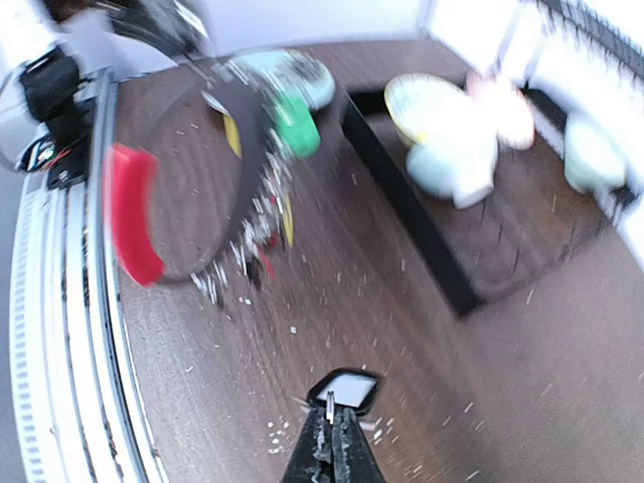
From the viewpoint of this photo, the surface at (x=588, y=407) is 10.7 inches away.
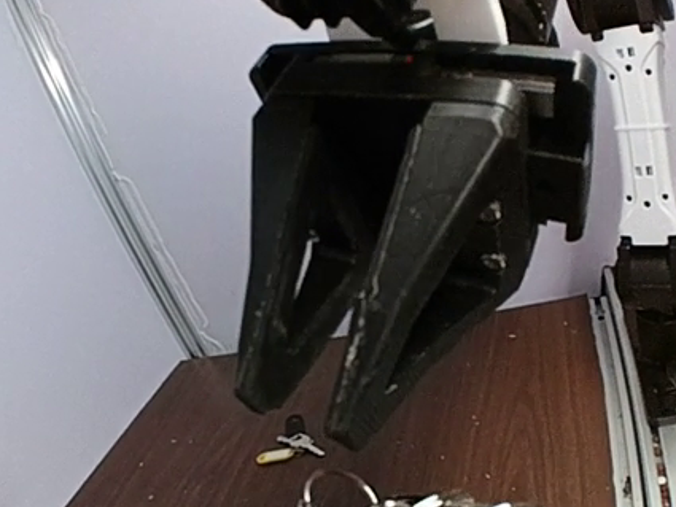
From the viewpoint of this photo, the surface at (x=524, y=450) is 18.6 inches away.
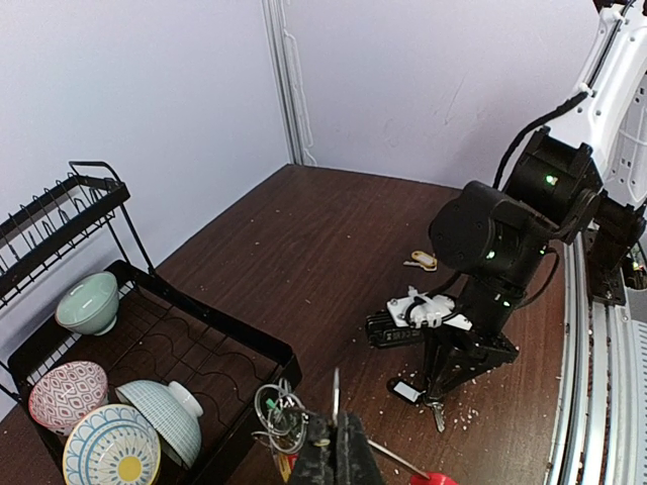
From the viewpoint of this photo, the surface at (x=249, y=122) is 29.8 inches away.
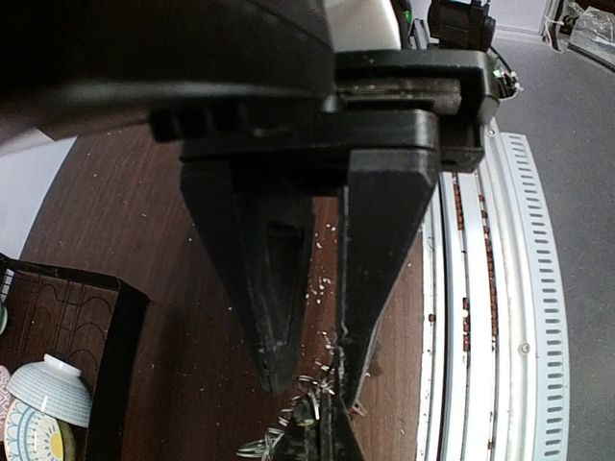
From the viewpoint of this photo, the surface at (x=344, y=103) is 2.9 inches away.
